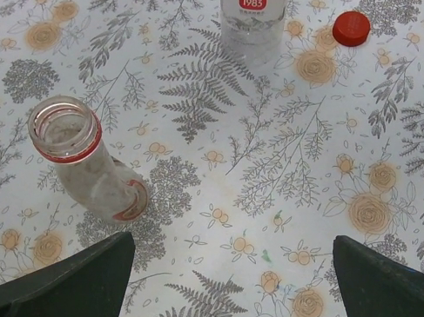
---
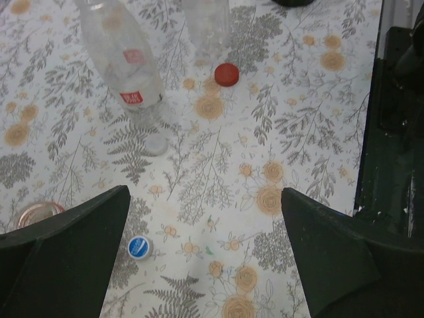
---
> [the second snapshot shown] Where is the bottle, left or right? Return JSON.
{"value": "left"}
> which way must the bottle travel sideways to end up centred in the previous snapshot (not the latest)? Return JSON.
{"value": "right"}
